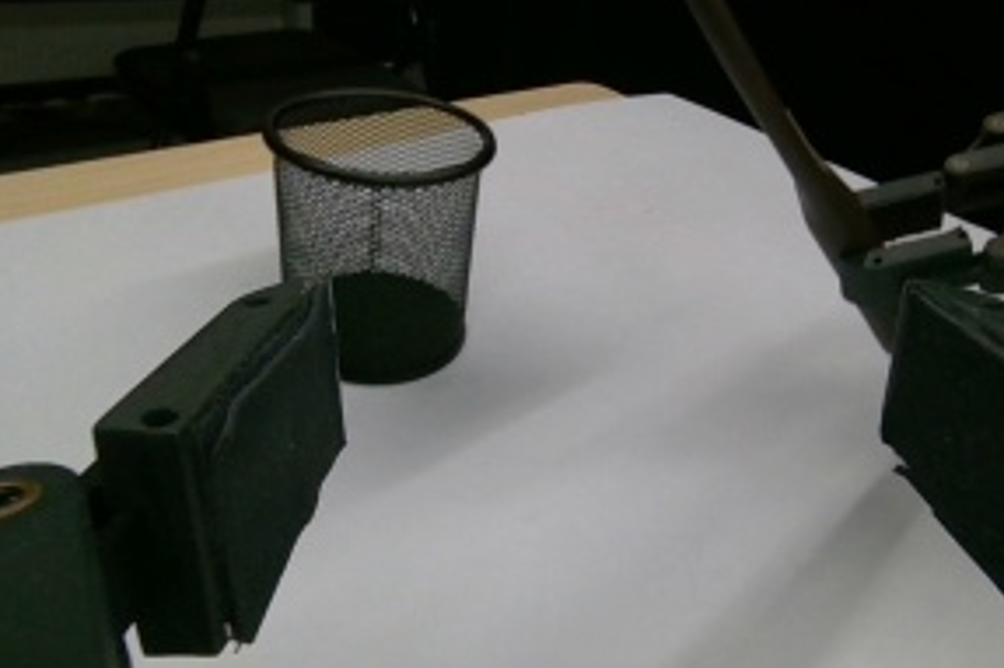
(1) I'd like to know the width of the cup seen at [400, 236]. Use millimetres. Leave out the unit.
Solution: 75
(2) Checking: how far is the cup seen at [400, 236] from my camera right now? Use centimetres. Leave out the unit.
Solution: 28.9
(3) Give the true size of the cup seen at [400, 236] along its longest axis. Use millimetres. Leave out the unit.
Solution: 128
